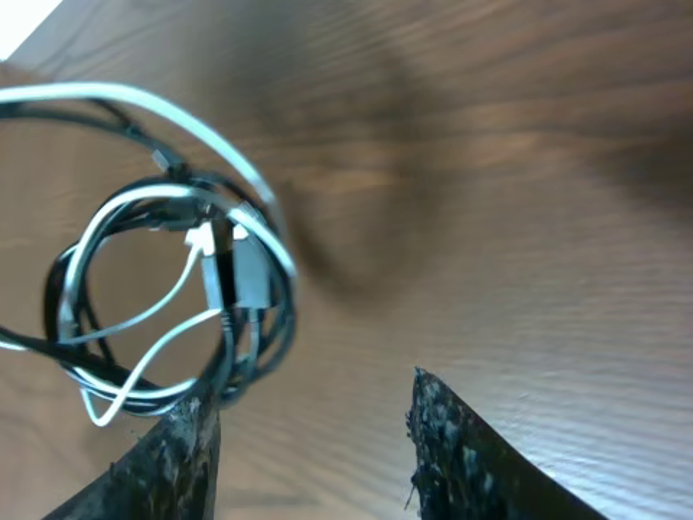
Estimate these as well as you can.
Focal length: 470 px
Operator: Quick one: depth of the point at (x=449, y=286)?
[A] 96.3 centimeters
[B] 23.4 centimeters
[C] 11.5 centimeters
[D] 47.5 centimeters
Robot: B
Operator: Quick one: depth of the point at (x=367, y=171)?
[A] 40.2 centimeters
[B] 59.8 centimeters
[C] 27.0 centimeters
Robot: C
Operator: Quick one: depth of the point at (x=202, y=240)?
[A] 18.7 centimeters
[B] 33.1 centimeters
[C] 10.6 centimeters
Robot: A
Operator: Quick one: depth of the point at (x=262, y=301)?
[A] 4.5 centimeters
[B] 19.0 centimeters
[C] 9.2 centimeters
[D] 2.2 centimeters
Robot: B
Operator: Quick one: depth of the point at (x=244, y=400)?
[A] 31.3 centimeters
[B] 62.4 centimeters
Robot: A
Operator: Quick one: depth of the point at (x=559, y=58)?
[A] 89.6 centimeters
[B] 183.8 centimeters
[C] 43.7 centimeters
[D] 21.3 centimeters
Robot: D
